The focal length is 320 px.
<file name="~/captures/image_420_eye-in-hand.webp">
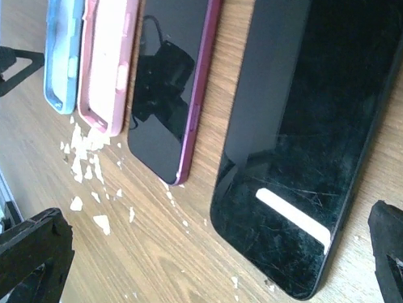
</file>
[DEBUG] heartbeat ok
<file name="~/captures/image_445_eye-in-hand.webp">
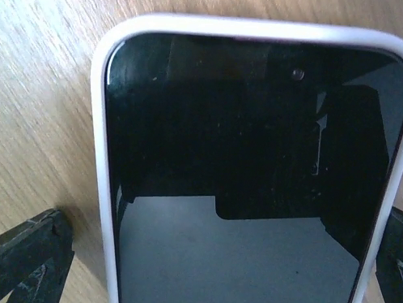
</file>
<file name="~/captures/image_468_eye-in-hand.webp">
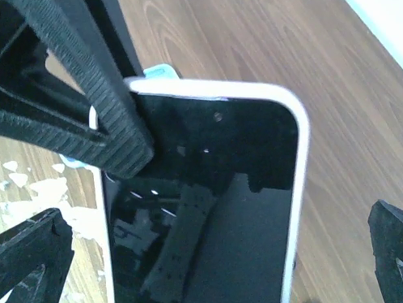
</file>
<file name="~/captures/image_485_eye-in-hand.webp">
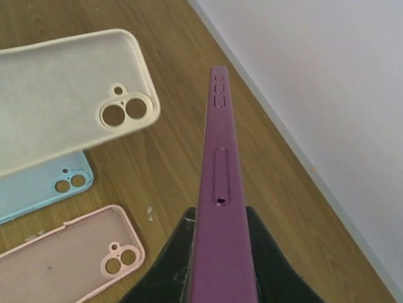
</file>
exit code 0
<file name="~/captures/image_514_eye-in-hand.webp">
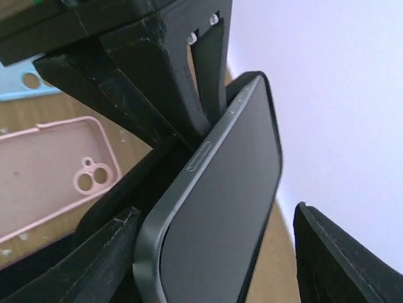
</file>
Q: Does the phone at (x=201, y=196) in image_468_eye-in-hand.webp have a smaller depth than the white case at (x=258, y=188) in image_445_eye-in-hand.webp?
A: No
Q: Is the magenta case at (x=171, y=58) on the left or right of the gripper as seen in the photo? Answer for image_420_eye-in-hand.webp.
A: Left
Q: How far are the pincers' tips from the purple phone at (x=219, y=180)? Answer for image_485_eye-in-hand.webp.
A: Around 2.1 cm
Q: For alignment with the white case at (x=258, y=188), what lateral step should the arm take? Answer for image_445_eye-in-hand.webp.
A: 1.0 cm right
